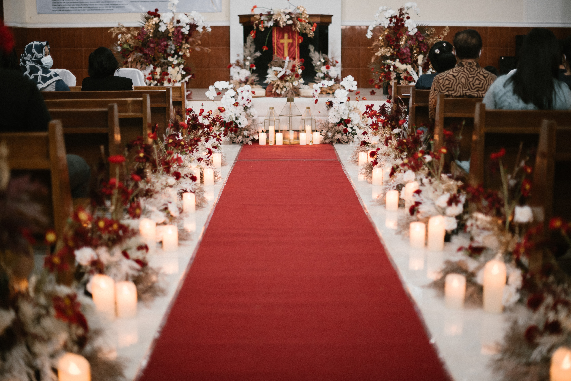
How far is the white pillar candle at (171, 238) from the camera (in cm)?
329.1
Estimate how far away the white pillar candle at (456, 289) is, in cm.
249.8
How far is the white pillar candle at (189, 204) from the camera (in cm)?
415.2
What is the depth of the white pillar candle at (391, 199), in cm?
417.6
